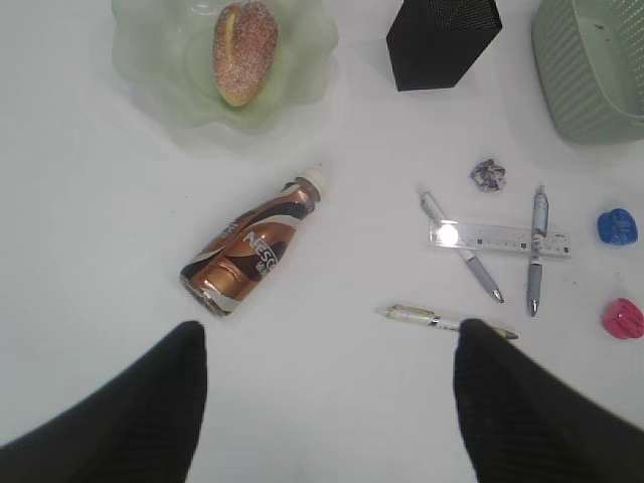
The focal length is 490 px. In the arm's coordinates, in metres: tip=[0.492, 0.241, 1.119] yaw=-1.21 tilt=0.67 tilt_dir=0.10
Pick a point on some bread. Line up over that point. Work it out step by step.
Bread: at (245, 44)
Spot straight below the gripper: (246, 363)
Error right in the image ~ -0.020 m
Error up in the image ~ 0.293 m
Image right, in the arm's axes = (cos(yaw), sin(yaw)) = (cos(-1.21), sin(-1.21)) = (0.353, -0.936)
Image up, in the arm's axes = (-sin(yaw), cos(yaw)) = (0.936, 0.353)
Move = error right * image right + error up * image up = -0.020 * (0.353, -0.936) + 0.293 * (0.936, 0.353) = (0.267, 0.122) m
Goal = tip + move = (0.492, 0.241) + (0.267, 0.122) = (0.759, 0.363) m
Length of the move = sqrt(0.267**2 + 0.122**2) = 0.294 m
Lined up before moving (within 0.02 m)? 0.294 >= 0.02, so no
